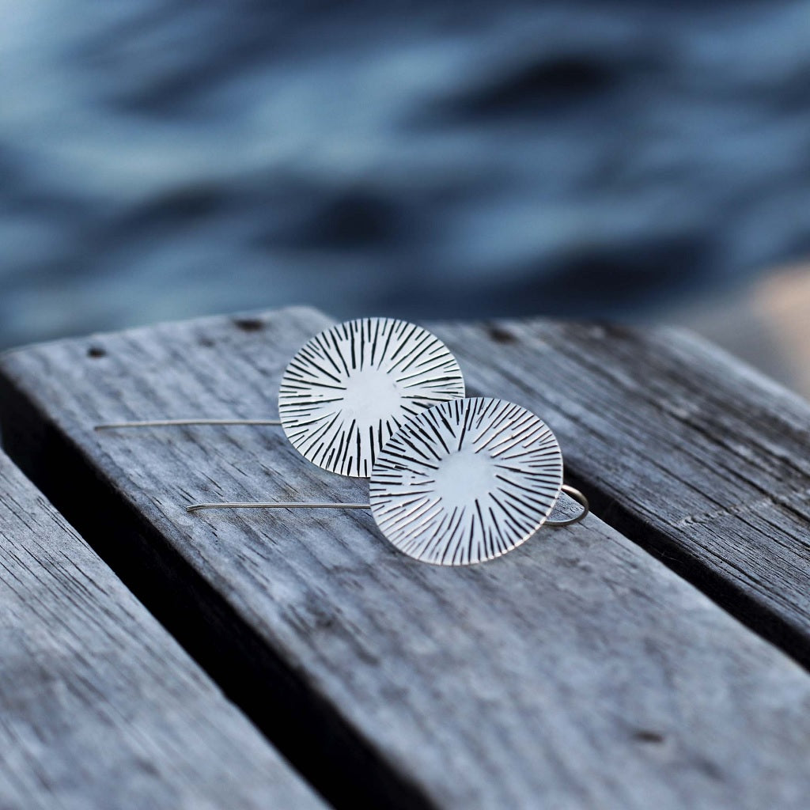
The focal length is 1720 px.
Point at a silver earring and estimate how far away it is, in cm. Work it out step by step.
Position in the image: (459, 481)
Edge pixels: (190, 510), (562, 465)
Apparent size = √((562 − 190)² + (510 − 465)²) = 375 px
Physical size ≈ 6.3 cm
Distance = focal length × physical size / apparent size = 1720 × 6.3 / 375 = 28.9 cm
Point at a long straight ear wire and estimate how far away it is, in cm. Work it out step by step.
Position in the image: (548, 522)
Edge pixels: (189, 506), (587, 506)
Apparent size = 587 − 189 = 398 px
Physical size ≈ 6.7 cm
Distance = focal length × physical size / apparent size = 1720 × 6.7 / 398 = 29.0 cm
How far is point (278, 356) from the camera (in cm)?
36.4
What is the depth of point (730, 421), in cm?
35.2
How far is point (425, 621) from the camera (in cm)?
26.5
